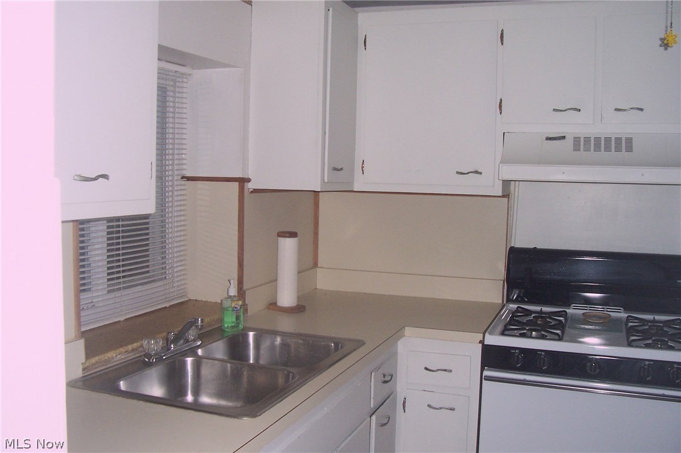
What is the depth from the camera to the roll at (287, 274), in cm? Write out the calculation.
Opposite edges: (287, 231), (287, 307)
Actual size across the line of sight ≈ 31.8 cm
Size in pixels = 307 − 231 = 76 px
Focal length ≈ 640 px
Distance = focal length × actual size ÷ size in pixels = 640 × 31.8 ÷ 76 = 267.8 cm
